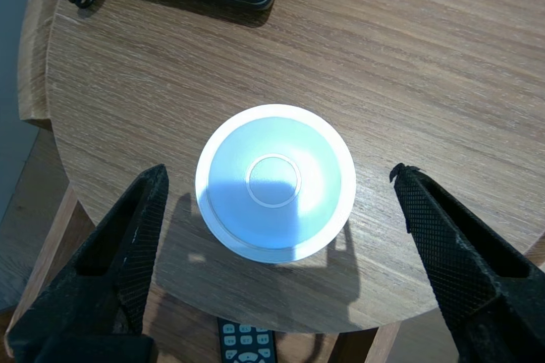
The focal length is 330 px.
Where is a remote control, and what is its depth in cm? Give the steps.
Location: (247, 342)
Edges: (219, 340), (274, 340)
Size in the image = 274 - 219 = 55 px
True size ≈ 5.1 cm
Depth = focal length × true size / size in the image = 330 × 5.1 / 55 = 30.6 cm
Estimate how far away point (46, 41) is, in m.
0.24
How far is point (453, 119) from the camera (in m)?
0.20
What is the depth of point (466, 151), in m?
0.20
